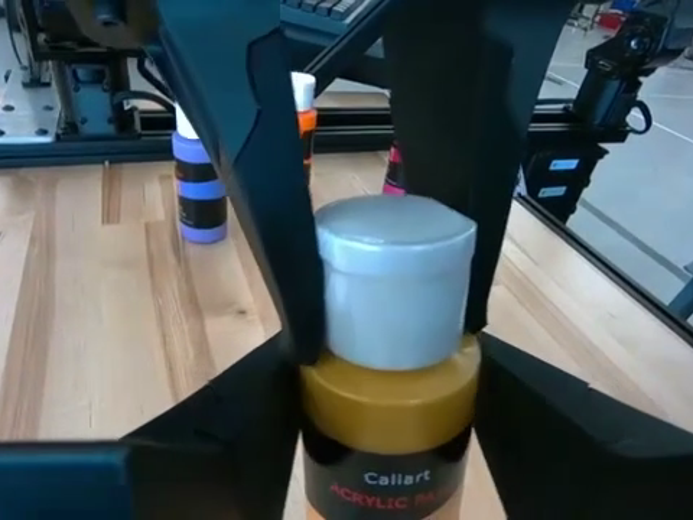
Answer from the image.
point <621, 110> z distance from camera:
60.2 centimeters
point <598, 218> camera range:
222.8 centimeters
point <134, 283> depth estimate:
28.9 centimeters
point <155, 211> depth value:
35.3 centimeters
point <9, 132> z distance from camera:
37.1 centimeters
